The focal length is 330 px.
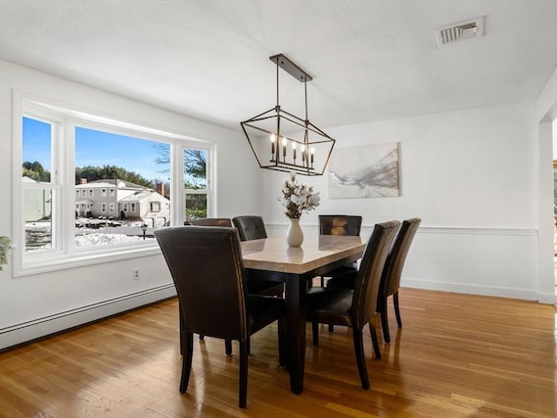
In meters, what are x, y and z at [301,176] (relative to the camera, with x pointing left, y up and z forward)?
(-0.38, 0.51, 5.28)

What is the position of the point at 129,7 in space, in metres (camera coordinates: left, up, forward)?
(0.87, 1.18, 1.99)

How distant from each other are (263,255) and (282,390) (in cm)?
83

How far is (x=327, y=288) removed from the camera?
8.33ft

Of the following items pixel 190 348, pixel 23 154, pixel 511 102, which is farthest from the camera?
pixel 511 102

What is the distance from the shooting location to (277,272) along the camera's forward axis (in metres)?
2.06

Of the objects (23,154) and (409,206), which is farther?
(409,206)

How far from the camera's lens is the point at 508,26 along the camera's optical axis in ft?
7.02

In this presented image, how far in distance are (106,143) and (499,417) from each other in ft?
13.4

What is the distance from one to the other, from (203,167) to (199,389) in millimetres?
3298

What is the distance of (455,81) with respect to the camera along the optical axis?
10.2 feet

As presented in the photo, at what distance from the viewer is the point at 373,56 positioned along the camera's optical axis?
2581 millimetres

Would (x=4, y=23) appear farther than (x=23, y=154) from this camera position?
No

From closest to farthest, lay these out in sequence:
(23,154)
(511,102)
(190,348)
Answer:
(190,348)
(23,154)
(511,102)

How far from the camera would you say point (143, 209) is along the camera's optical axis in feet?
13.6

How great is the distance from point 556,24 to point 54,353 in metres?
4.23

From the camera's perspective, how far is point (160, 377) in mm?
2200

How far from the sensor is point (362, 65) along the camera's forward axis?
9.01 feet

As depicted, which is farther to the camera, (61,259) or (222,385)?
(61,259)

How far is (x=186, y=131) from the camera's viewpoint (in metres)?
4.32

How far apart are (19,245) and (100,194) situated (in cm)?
103

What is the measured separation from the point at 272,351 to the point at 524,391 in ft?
5.30

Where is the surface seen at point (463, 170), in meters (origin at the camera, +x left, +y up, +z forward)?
(-2.32, 0.48, 4.09)
